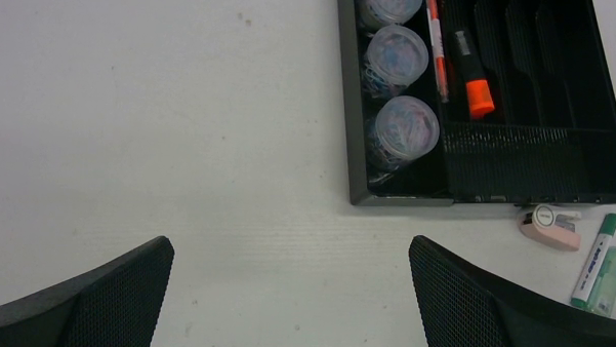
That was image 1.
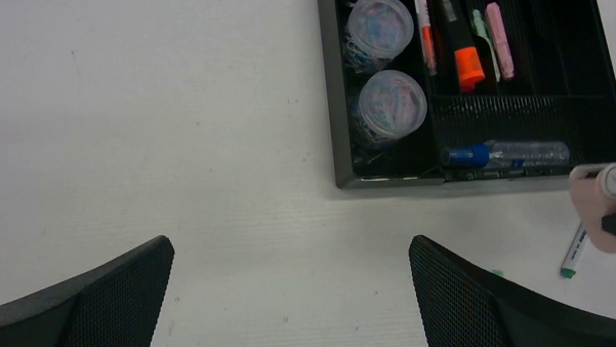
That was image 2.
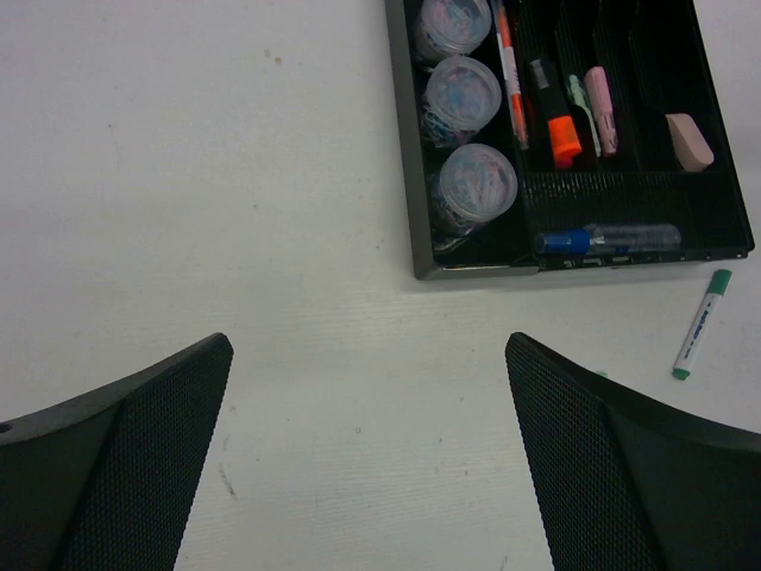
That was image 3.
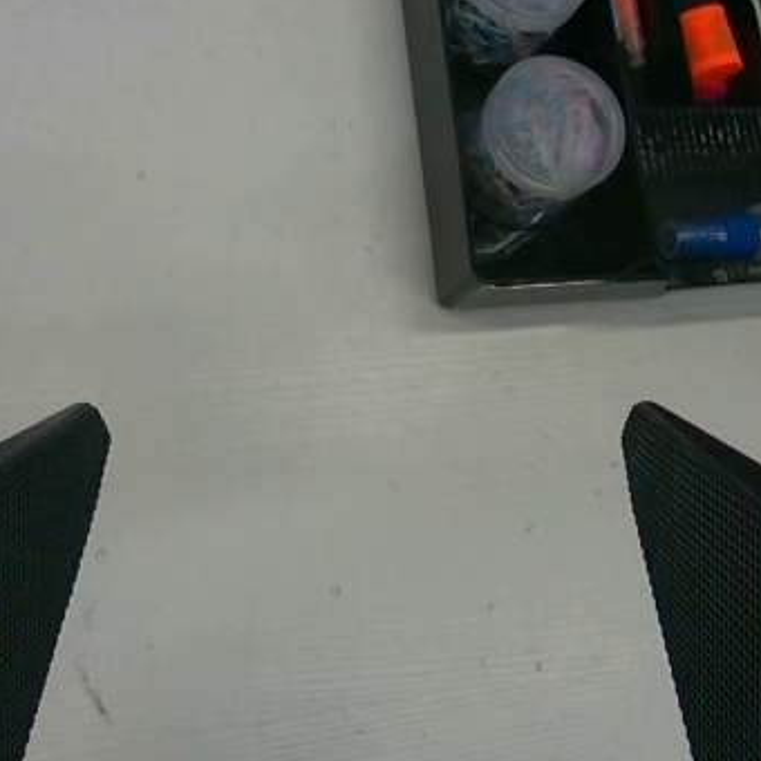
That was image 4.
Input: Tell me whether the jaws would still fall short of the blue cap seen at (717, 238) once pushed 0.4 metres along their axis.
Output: no
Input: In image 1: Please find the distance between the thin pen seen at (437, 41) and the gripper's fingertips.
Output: 0.392 metres
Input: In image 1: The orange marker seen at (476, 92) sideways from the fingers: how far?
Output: right: 0.184 metres
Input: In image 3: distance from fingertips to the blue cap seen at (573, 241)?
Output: 0.294 metres
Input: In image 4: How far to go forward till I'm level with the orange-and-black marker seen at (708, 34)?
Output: 0.287 metres
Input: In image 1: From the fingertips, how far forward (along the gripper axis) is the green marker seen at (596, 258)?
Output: 0.155 metres
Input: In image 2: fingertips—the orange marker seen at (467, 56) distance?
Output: 0.335 metres
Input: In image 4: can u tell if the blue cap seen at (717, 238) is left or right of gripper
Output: right
